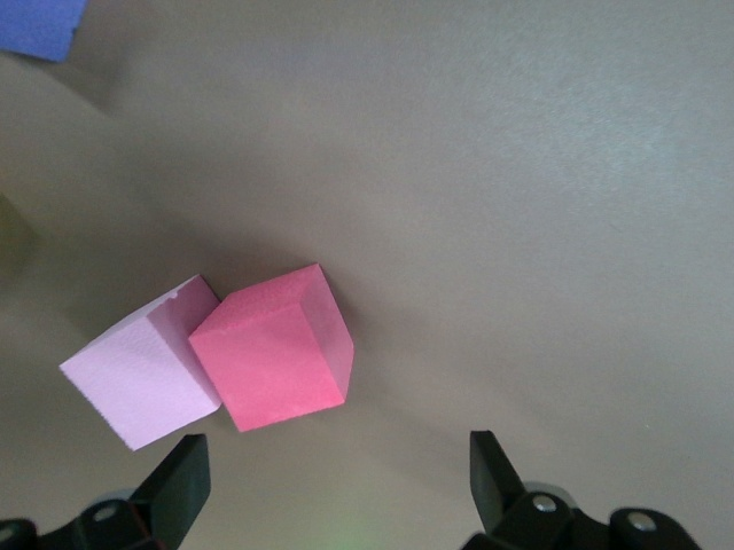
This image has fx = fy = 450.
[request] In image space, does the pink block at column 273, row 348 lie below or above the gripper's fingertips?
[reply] above
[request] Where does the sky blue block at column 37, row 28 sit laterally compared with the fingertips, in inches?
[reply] 5.7 in to the left
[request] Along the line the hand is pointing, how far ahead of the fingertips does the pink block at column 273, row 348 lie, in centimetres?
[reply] 5.5 cm
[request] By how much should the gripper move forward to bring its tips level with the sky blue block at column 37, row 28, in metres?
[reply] 0.066 m
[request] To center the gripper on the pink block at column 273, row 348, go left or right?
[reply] left
